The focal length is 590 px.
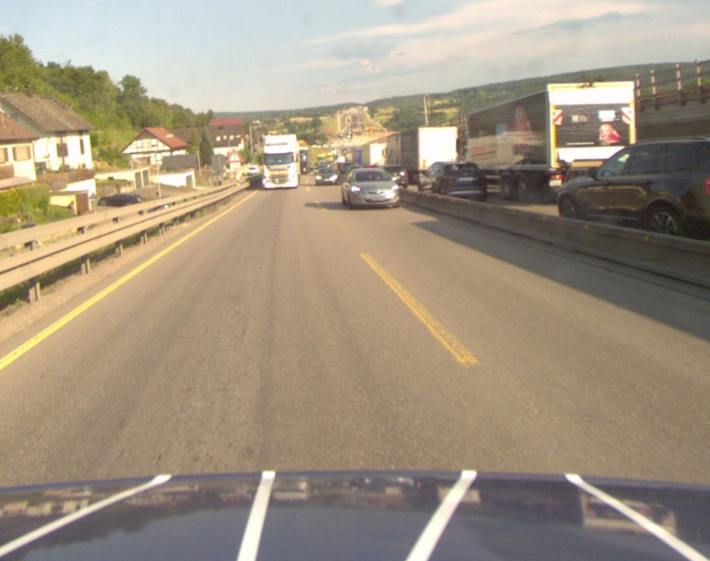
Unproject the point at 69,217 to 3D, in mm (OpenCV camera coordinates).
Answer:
(-23621, -4960, 45487)

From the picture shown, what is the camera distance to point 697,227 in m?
8.75

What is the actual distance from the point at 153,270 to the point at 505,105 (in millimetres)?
16553

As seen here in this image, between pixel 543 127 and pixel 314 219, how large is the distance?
7.88 metres

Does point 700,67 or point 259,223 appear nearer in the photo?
point 259,223

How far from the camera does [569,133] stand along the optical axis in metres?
18.7

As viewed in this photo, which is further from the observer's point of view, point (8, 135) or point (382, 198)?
point (8, 135)

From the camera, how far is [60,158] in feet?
218

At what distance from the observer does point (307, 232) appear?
15063mm

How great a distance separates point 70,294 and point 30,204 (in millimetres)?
41031

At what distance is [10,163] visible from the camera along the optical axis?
4577 centimetres

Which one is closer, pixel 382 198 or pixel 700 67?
pixel 382 198

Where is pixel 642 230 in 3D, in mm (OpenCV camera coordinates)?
(4305, -861, 9914)

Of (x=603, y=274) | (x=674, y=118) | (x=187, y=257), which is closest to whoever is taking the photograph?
(x=603, y=274)

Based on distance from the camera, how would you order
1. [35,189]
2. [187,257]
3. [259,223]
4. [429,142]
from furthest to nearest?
[35,189] > [429,142] > [259,223] > [187,257]

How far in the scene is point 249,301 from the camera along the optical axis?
24.6 ft

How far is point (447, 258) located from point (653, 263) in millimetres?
3244

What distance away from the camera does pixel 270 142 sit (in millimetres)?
41827

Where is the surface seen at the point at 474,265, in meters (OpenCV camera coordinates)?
(1.77, -0.30, 9.86)

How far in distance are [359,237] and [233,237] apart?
3.11 meters

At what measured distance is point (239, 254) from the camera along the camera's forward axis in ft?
37.7

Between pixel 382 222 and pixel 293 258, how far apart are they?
6.33 meters

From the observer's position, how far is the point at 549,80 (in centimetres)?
1848
